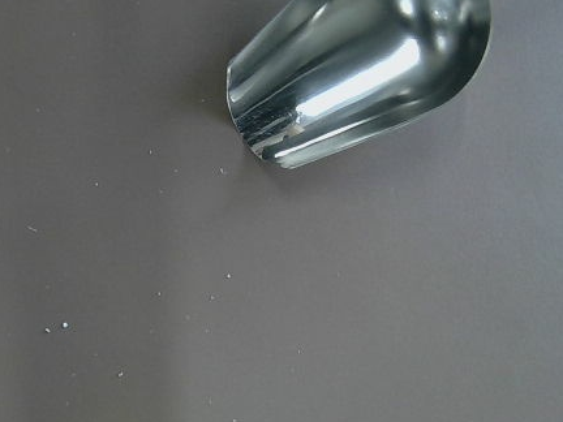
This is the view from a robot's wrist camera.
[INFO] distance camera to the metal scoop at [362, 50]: 341 mm
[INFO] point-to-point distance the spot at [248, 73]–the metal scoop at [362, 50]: 65 mm
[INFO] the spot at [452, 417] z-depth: 364 mm
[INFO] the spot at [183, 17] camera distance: 362 mm
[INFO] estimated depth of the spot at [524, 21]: 371 mm
